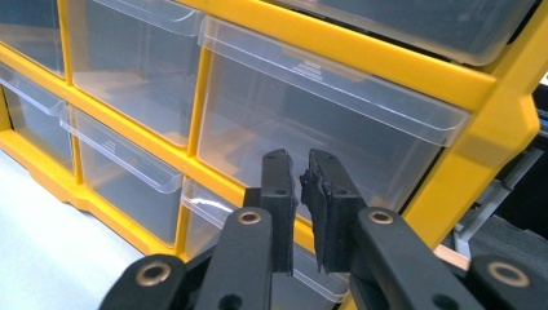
Question: the depth at the surface at <26, 60>?
(A) 22.9 centimetres (B) 14.9 centimetres (C) 9.7 centimetres
Answer: (A) 22.9 centimetres

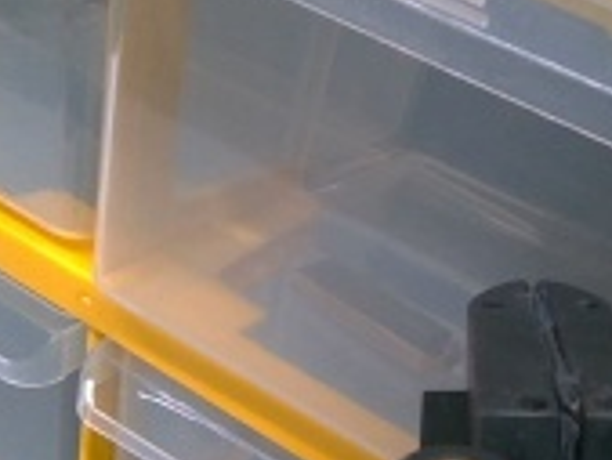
Question: the depth at the surface at <63, 382>?
(A) 1.8 centimetres (B) 18.1 centimetres (C) 4.0 centimetres (D) 8.5 centimetres
Answer: (B) 18.1 centimetres

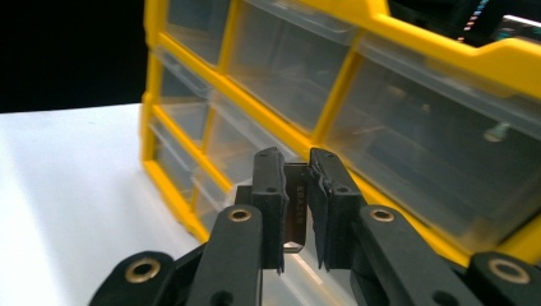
Question: the depth at the surface at <260, 52>?
(A) 4.5 centimetres (B) 22.7 centimetres (C) 7.8 centimetres (D) 13.3 centimetres
Answer: (B) 22.7 centimetres

